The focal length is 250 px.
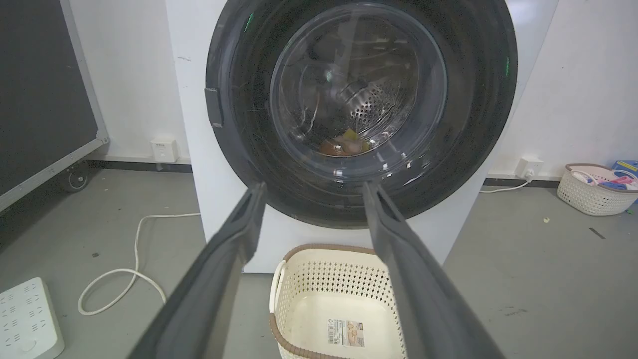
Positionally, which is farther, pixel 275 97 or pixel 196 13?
pixel 275 97

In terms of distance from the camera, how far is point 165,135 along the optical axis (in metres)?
1.017

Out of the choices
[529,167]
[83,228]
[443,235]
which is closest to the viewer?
[443,235]

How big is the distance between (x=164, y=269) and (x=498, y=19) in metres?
0.889

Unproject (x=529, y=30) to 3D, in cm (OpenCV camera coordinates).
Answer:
(34.1, -23.2, 37.3)

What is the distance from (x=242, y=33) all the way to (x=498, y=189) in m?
1.271

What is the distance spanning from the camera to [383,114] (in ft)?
1.560

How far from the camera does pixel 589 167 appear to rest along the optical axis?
3.590ft

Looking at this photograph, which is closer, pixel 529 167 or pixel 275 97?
pixel 275 97

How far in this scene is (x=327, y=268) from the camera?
1.954ft

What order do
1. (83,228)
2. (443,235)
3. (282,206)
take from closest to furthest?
(282,206)
(443,235)
(83,228)

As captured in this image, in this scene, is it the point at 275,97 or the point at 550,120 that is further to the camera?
the point at 550,120

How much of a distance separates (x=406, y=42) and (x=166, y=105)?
3.060 ft

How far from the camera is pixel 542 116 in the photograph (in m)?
1.010

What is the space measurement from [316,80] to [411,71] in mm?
170

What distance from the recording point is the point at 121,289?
23.48 inches

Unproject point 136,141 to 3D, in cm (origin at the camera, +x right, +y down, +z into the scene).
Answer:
(-77.5, -14.1, 102.5)

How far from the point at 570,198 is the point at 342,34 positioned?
52.84 inches

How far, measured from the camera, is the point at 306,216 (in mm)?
492

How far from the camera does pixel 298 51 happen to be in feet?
1.325

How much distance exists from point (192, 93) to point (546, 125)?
1.371m

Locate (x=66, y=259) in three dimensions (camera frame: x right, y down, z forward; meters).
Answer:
(-0.717, 0.241, 0.659)

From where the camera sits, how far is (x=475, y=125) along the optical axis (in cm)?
40.8
